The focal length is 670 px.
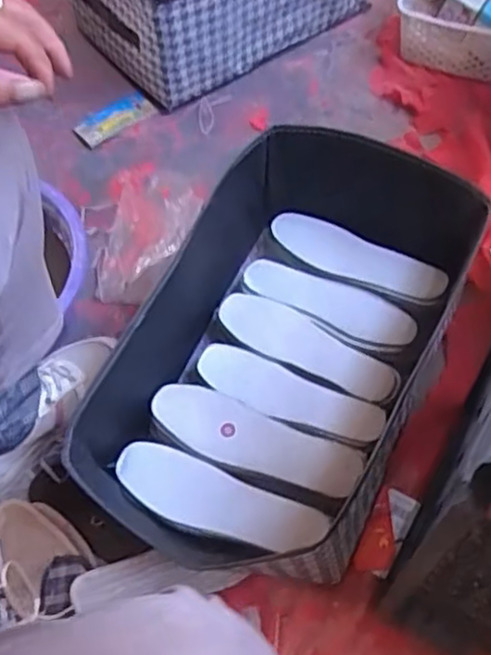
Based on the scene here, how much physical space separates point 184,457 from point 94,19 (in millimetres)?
776

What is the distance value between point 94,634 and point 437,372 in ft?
2.12

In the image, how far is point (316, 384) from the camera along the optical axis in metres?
0.78

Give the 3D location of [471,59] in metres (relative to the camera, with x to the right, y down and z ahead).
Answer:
(0.357, -0.421, 1.064)

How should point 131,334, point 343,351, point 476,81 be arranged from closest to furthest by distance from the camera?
1. point 131,334
2. point 343,351
3. point 476,81

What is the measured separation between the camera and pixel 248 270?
0.87 m

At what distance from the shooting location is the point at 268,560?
22.08 inches

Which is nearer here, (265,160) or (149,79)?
(265,160)

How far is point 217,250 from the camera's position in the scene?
793 mm

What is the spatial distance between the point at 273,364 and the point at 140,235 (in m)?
0.29

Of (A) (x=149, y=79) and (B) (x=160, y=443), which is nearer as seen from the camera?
(B) (x=160, y=443)

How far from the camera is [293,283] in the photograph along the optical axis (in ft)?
2.79

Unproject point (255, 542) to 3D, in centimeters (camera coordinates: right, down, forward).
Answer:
(1.0, 21.3, 65.9)

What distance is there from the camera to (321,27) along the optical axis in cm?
113.4

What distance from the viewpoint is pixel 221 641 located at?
10.88 inches

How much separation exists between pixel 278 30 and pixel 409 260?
476 millimetres

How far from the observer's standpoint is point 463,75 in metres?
1.08

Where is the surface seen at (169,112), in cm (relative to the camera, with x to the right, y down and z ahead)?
(-11.7, -33.7, 108.2)

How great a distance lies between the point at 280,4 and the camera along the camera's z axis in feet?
3.36

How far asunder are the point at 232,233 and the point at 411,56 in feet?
1.67

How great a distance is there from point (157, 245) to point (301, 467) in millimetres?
384

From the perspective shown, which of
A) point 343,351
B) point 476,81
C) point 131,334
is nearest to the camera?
point 131,334

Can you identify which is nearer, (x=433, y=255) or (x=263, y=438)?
(x=263, y=438)
